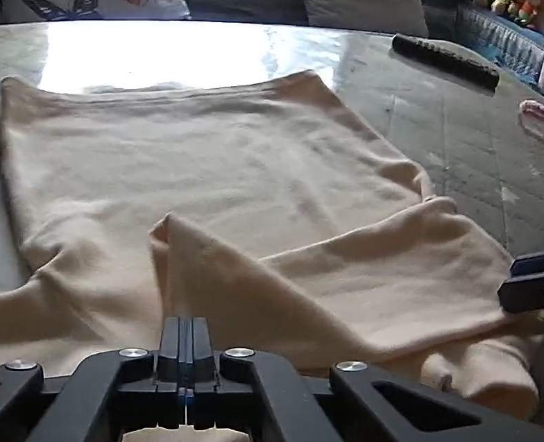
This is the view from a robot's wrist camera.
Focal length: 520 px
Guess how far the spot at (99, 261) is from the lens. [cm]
23.9 cm.
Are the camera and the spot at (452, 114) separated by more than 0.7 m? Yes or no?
No.
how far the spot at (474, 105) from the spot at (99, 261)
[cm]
49.2 cm.
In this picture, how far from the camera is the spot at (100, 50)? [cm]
46.4 cm.
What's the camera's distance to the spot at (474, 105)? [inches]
22.6 in.
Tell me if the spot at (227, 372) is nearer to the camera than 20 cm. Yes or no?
Yes.
